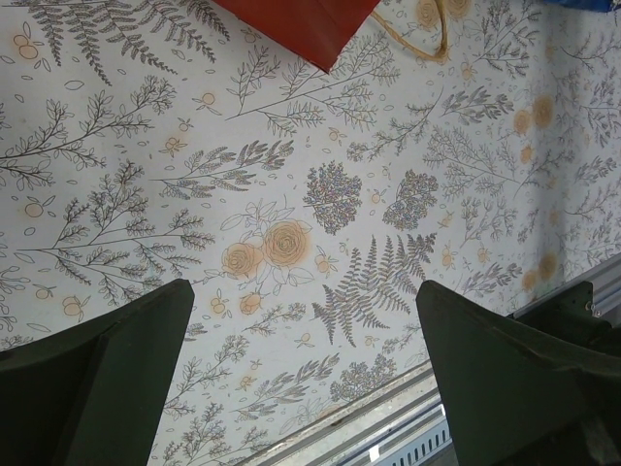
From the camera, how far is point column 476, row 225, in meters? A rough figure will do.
The camera is 0.43 m from point column 476, row 225.
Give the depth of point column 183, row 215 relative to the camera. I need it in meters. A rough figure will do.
0.28 m.
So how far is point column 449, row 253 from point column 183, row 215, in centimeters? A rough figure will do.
28 cm
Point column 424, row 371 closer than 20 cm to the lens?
no
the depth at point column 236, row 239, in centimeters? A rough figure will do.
Maybe 30 cm.
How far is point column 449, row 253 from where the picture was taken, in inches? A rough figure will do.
Roughly 16 in.
